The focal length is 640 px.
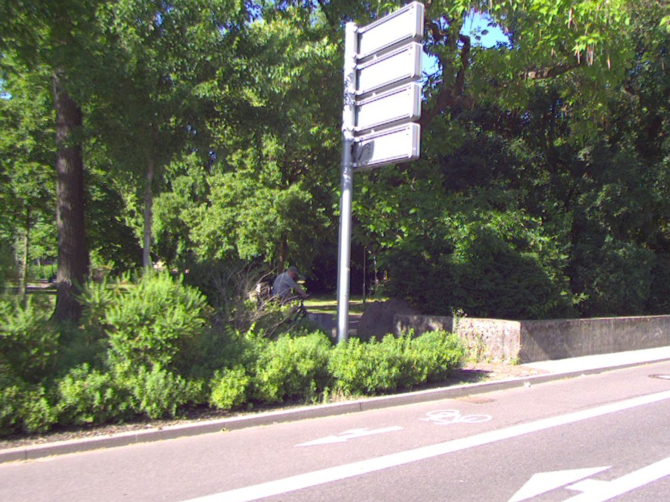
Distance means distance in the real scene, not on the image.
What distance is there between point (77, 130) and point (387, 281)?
7.20 meters

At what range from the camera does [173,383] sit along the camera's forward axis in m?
6.73

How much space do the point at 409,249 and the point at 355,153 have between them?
4.62 metres

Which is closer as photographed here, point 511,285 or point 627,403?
point 627,403

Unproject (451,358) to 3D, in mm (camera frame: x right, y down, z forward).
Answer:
(1803, 1618, 9918)

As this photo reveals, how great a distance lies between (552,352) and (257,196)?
657 inches

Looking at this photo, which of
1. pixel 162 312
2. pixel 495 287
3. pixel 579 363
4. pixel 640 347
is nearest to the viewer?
pixel 162 312

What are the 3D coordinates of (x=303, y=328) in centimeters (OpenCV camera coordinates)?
(-46, 111, 943)

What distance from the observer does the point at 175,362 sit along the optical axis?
739 centimetres

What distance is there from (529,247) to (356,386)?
293 inches

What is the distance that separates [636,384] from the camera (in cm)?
1024

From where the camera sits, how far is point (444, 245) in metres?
14.1

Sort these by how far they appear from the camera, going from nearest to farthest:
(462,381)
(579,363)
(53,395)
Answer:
(53,395) < (462,381) < (579,363)

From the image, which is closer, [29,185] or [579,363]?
[579,363]

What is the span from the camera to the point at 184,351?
289 inches

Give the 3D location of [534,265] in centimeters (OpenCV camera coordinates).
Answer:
(434, 32, 1399)

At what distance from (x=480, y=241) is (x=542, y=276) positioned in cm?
158

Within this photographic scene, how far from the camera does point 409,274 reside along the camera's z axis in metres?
14.2

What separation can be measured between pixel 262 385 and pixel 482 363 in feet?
16.9

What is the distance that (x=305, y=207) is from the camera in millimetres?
26048

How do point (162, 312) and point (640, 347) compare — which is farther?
point (640, 347)

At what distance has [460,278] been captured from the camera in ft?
44.4

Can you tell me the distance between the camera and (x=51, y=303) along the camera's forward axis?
818 cm
